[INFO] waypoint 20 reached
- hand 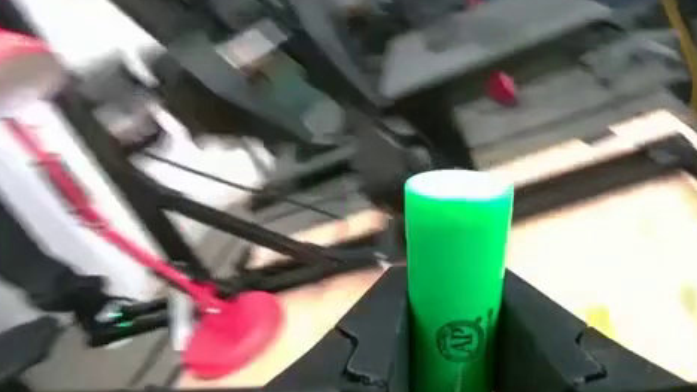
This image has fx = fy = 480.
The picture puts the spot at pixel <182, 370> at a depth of 71.0 cm.
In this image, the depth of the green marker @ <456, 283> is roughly 7.6 cm.
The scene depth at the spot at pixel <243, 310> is 72.4 cm.
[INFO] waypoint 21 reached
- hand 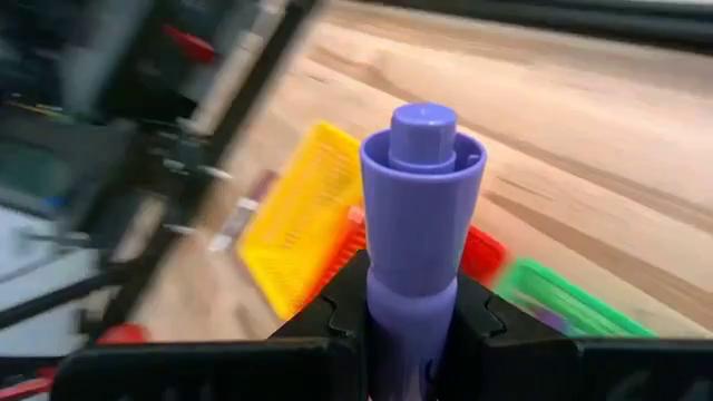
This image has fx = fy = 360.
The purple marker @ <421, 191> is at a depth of 5.3 cm.
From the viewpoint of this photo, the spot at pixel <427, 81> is 35.3 cm away.
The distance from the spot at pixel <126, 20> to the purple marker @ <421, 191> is 98.1 cm.
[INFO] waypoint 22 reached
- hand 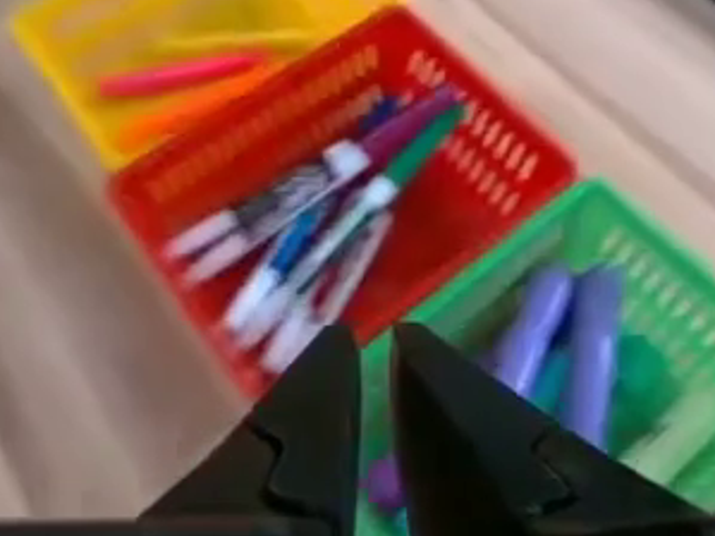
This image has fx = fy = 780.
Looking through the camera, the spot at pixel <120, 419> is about 31.6 cm away.
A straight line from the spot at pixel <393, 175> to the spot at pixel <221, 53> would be 12.9 cm long.
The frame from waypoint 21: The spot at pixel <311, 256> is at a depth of 37.2 cm.
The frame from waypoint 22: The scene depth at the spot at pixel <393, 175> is 31.9 cm.
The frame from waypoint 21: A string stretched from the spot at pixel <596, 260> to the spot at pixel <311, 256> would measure 25.0 cm.
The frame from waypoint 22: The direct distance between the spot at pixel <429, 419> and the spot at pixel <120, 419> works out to 25.9 cm.
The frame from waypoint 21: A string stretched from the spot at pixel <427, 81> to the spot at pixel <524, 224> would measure 17.5 cm.
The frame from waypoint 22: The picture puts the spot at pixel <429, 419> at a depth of 8.3 cm.
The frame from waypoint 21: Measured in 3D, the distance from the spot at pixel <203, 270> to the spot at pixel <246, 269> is 10.5 cm.
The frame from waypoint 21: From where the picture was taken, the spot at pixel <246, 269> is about 44.1 cm away.
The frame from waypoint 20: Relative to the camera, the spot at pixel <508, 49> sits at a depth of 91.8 cm.
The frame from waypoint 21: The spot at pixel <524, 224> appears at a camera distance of 25.1 cm.
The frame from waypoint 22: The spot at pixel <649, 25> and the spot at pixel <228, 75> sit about 21.8 cm from each other.
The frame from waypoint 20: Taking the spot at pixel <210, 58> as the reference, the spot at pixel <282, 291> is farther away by 51.6 cm.
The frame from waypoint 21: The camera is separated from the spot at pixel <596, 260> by 21.8 cm.
